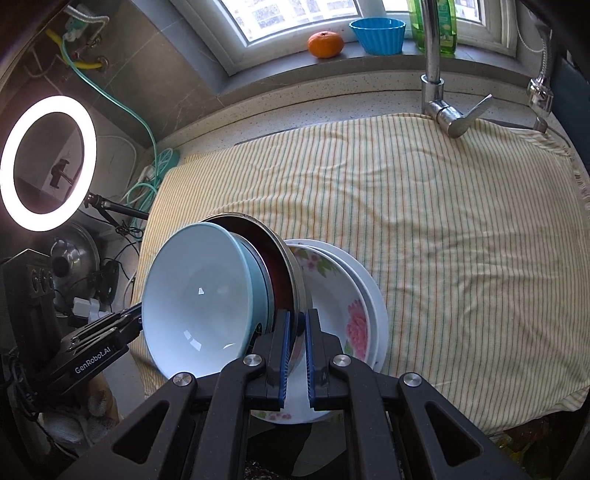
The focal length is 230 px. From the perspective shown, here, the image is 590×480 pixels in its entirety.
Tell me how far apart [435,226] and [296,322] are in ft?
0.678

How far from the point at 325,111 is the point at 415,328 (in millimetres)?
423

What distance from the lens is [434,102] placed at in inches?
9.26

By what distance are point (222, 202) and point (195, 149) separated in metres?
0.300

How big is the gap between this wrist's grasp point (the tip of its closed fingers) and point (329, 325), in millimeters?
93

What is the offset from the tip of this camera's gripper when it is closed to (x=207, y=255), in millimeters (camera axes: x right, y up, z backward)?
(-62, 37, -19)

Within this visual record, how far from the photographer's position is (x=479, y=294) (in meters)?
0.192

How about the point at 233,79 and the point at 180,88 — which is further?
the point at 233,79

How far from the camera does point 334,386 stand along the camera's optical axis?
6.9cm

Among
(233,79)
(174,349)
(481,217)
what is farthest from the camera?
(233,79)

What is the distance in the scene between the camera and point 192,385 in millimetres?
63

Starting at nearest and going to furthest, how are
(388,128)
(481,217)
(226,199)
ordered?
(481,217) → (388,128) → (226,199)

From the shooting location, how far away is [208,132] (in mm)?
529

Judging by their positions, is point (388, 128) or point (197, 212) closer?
point (388, 128)

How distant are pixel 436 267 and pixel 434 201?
0.083m

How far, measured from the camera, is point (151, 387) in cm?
34.1

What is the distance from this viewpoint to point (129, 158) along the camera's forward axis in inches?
21.03

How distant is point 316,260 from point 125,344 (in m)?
0.180

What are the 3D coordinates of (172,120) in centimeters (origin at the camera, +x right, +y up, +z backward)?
(-35.0, 38.3, -48.6)

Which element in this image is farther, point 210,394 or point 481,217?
point 481,217

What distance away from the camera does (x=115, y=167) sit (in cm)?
49.2

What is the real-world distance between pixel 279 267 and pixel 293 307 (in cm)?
2.6

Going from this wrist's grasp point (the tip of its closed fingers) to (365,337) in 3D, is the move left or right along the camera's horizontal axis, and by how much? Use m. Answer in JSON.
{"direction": "right", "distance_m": 0.056}

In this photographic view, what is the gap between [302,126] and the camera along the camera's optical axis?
0.403m

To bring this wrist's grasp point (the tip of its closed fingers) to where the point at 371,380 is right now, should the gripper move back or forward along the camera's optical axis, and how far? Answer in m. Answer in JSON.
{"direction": "back", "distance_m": 0.063}

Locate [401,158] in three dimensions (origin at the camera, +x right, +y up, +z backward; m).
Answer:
(0.144, 0.134, -0.269)

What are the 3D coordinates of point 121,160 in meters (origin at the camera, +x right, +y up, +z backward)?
(-0.546, 0.301, -0.507)
